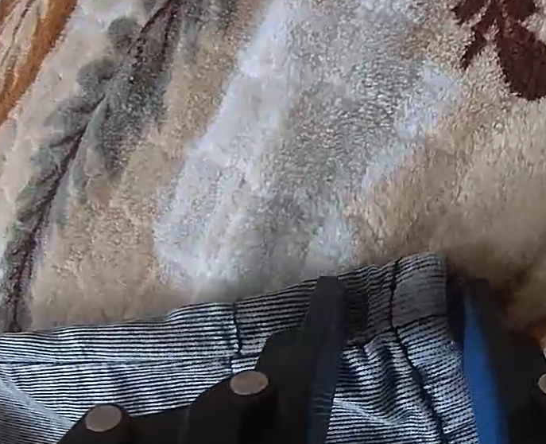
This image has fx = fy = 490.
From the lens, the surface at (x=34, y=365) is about one hundred seventy millimetres away.
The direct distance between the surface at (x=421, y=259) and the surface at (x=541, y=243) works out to thirty-two millimetres.
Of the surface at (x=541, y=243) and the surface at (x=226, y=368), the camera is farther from the surface at (x=226, y=368).
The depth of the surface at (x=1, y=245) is two hundred twelve millimetres.
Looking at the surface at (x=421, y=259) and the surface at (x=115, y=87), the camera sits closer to the surface at (x=421, y=259).
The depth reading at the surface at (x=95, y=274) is one hundred seventy-six millimetres.
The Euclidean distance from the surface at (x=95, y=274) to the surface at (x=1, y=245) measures seventy-five millimetres.
